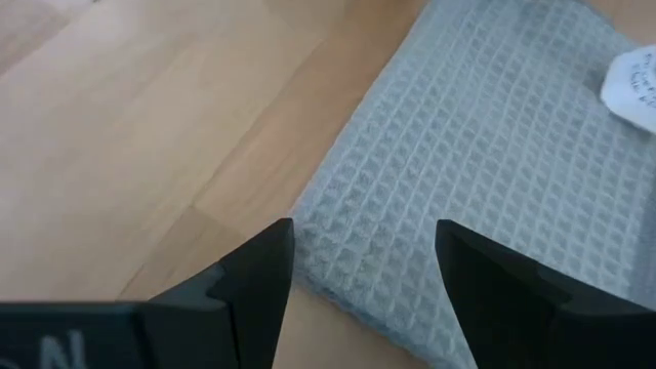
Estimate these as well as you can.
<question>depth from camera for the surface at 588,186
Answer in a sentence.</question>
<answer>Seen from the camera, the surface at 588,186 lies at a depth of 153 mm.</answer>
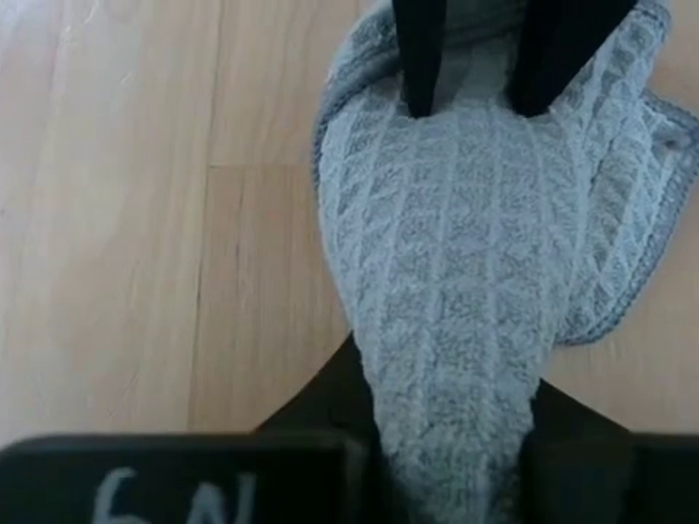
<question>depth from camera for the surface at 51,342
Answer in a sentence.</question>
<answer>Seen from the camera, the surface at 51,342 lies at a depth of 109 mm.</answer>
